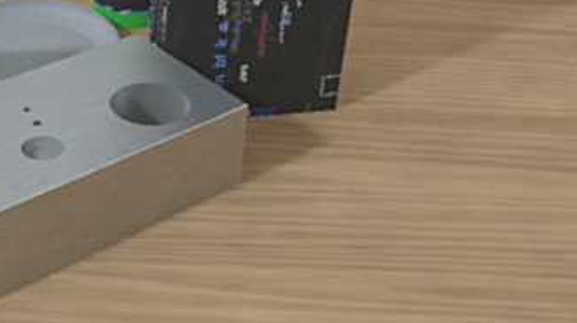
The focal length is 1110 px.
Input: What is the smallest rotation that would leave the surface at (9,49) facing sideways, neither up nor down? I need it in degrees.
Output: 90
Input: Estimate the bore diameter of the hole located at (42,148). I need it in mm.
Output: 26
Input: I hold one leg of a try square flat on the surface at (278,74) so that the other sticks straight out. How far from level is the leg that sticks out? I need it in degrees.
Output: 0
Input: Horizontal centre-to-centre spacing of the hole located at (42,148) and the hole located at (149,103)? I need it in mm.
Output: 84
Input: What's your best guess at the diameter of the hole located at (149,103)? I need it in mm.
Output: 52
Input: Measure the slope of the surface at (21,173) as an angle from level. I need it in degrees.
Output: 0
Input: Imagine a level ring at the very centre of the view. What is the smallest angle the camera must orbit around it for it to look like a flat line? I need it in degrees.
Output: 34
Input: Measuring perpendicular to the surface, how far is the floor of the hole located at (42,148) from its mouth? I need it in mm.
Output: 8
